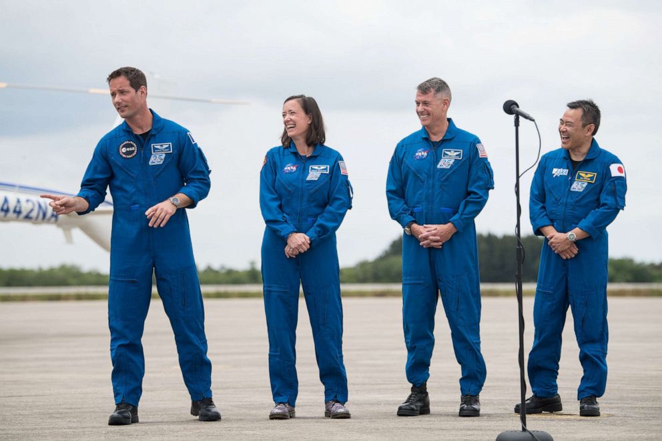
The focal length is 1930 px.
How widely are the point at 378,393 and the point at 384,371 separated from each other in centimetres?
466

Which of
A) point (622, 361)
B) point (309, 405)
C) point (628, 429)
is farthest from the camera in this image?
point (622, 361)

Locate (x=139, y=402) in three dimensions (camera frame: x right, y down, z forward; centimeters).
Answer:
(-169, 161, 1706)

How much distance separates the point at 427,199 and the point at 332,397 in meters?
1.70

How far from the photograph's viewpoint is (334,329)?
14641 mm

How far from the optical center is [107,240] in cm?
5162

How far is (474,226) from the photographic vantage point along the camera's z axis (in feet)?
49.0

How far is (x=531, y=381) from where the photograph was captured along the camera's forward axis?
15227 mm

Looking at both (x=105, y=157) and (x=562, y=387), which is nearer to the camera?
(x=105, y=157)

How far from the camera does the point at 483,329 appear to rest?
38.3m

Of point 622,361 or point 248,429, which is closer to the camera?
point 248,429

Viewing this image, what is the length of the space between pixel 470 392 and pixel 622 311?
125 ft

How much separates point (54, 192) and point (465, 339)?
35398 mm

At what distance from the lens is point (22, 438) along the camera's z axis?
1245cm

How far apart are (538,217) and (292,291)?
2.12 metres

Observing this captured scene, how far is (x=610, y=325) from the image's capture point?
39.9 metres

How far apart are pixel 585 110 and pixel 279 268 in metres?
2.78

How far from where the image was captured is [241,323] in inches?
1704

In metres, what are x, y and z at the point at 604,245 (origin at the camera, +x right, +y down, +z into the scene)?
(2.13, 0.19, 15.02)

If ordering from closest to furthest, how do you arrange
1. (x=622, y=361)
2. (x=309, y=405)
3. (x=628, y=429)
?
1. (x=628, y=429)
2. (x=309, y=405)
3. (x=622, y=361)

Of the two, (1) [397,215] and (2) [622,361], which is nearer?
(1) [397,215]

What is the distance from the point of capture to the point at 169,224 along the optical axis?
46.7ft

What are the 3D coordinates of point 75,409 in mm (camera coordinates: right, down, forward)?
(-2092, 1543, 15734)
